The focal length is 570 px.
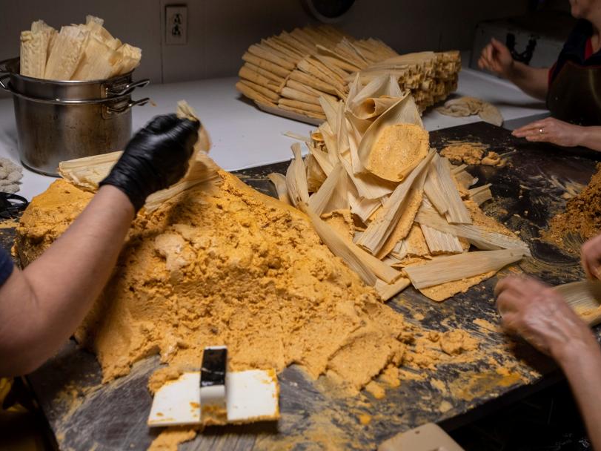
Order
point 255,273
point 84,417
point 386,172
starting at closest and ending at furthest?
point 84,417, point 255,273, point 386,172

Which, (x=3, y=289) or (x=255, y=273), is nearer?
(x=3, y=289)

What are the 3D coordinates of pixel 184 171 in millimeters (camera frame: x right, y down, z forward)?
(-308, -142, 1511)

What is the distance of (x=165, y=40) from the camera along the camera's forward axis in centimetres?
343

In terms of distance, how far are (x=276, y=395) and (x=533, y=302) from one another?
27.8 inches

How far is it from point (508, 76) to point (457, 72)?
36 centimetres

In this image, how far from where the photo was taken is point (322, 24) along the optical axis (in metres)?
3.79

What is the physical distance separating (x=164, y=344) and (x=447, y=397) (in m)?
0.70

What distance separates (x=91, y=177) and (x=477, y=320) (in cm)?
124

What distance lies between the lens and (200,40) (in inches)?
141

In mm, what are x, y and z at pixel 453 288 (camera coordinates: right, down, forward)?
(485, 201, 1782)

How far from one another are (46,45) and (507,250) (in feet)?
6.28

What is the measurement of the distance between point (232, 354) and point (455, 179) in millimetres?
1368

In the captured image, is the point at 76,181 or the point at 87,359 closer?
the point at 87,359

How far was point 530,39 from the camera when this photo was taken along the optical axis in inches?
154

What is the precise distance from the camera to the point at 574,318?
1.38m

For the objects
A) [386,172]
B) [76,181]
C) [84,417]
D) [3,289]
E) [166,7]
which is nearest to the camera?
[3,289]

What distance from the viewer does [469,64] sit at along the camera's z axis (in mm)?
4536

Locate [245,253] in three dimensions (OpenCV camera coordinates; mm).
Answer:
(-141, 71, 1460)

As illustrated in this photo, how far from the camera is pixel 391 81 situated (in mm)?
2519

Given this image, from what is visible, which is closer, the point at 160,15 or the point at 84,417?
the point at 84,417

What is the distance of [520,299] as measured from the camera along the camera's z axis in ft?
4.85

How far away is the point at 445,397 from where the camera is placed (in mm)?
1358
